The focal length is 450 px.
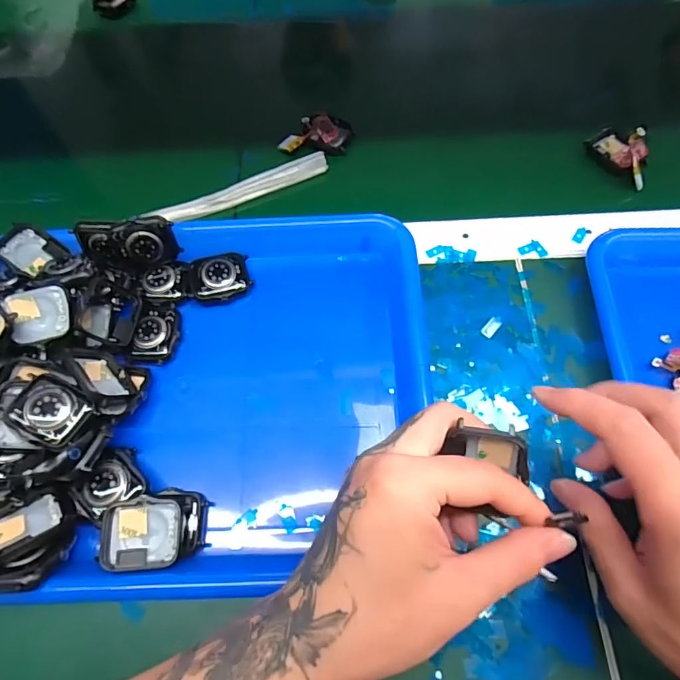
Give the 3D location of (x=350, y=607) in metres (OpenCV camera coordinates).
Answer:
(0.004, 0.101, 0.170)

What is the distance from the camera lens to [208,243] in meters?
0.344

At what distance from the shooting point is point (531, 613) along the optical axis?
0.837ft

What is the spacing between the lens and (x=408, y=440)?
0.683ft

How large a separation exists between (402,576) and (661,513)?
111 mm

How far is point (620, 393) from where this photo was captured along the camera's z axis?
0.230 m

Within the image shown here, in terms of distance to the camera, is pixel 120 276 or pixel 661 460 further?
pixel 120 276

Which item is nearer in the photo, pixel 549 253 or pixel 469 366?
pixel 469 366

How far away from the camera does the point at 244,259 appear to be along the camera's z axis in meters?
0.346

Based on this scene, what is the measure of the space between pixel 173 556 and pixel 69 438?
93mm

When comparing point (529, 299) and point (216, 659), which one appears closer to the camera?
point (216, 659)

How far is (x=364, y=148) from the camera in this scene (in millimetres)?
742

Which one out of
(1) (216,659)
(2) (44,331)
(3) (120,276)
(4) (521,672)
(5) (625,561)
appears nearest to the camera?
(1) (216,659)

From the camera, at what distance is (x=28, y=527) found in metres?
0.260

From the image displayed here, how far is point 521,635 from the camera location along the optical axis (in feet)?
0.823

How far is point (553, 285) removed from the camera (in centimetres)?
34.1

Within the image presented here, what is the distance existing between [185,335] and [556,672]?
306 mm

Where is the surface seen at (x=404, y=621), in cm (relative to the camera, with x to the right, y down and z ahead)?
(2.5, 10.7, 17.1)

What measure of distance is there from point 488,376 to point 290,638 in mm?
207

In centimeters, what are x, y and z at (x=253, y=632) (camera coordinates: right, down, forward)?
(-3.5, 12.0, 18.4)

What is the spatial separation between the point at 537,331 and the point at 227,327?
22.8 centimetres

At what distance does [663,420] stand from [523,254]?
0.178 m

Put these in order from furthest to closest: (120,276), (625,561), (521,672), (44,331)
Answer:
(120,276) → (44,331) → (521,672) → (625,561)
